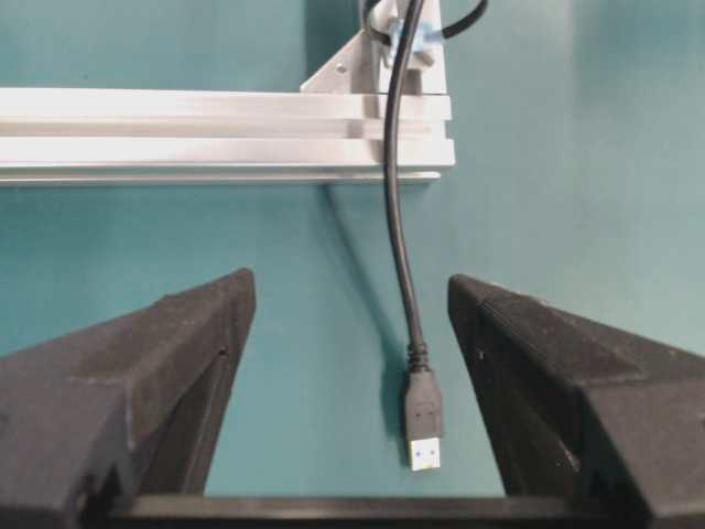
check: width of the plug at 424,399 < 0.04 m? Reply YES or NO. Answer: YES
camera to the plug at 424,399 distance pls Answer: Approximately 28.0 cm.
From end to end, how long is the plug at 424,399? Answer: My estimate is 4.1 cm.
